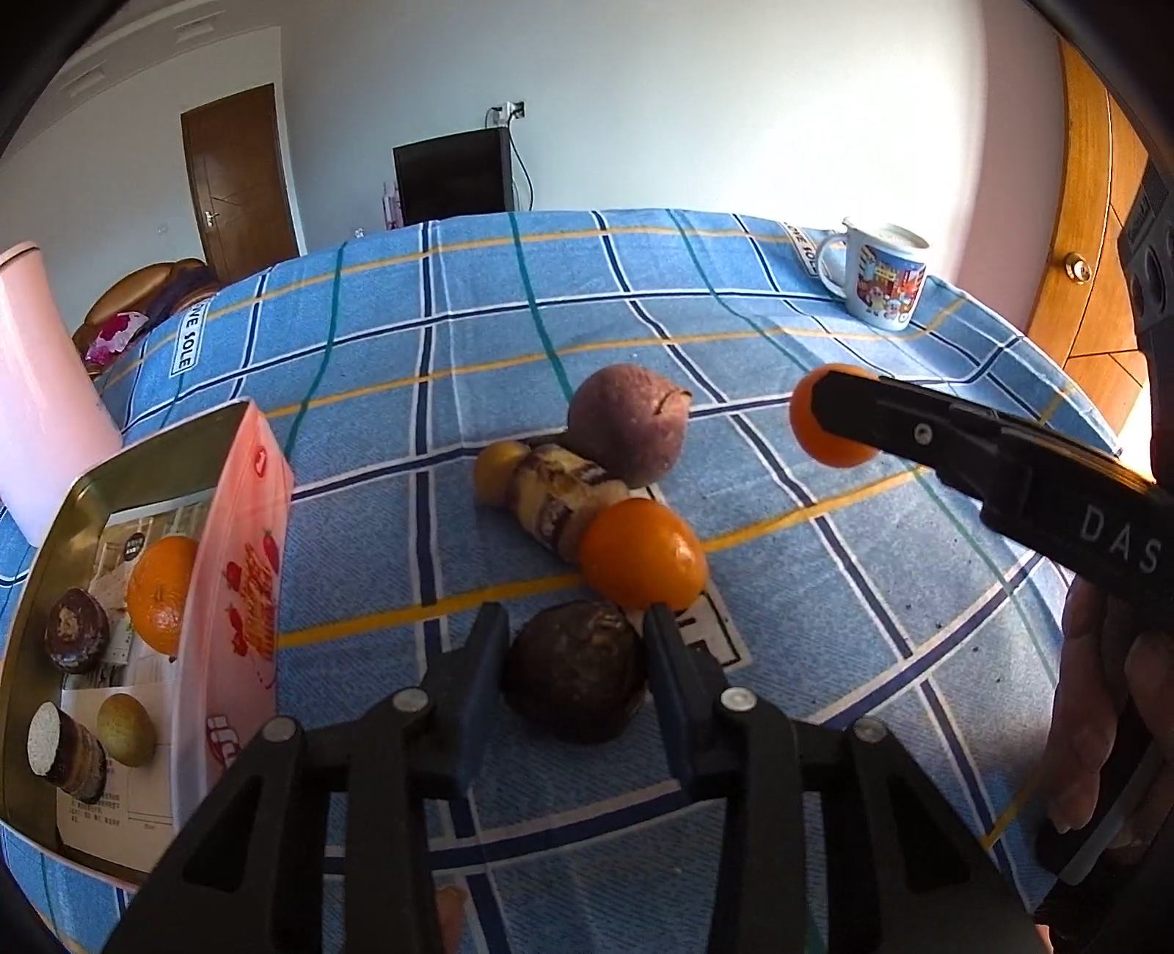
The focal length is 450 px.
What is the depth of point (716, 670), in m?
0.090
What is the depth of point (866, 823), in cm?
4.4
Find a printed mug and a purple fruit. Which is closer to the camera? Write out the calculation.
Printed mug: at (878, 276), depth ≈ 30.3 cm
Purple fruit: at (625, 415), depth ≈ 15.0 cm
Compare the depths: 15.0 < 30.3
Closer to the camera: purple fruit
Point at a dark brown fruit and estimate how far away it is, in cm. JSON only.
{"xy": [577, 667], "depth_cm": 10.4}
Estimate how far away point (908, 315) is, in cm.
32.5
